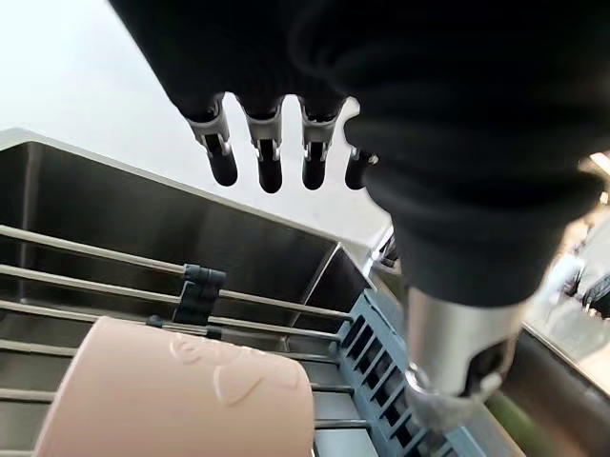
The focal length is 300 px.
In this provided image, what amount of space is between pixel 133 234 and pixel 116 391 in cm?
29.3

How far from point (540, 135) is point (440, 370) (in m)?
0.062

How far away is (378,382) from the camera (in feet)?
0.904

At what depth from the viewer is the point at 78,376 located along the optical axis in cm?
11.7

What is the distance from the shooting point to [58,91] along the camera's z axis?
39.5cm

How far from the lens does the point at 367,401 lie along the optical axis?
11.00 inches

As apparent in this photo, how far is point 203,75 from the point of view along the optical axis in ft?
0.255

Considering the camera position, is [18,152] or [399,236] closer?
[399,236]

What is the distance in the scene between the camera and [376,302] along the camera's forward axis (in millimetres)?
315

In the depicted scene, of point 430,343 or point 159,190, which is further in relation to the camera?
point 159,190

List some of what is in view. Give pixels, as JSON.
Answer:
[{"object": "cup", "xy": [182, 389]}]

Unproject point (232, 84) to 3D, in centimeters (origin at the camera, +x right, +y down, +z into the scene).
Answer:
(-2.0, -4.4, 8.1)

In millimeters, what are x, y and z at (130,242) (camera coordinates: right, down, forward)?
(-219, -5, 371)

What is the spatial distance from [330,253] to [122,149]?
1.128ft

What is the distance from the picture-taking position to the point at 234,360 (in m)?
0.153

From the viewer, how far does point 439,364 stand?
0.079 m

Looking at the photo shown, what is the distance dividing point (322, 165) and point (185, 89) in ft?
0.321

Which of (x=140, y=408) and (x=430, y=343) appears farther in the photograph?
(x=140, y=408)
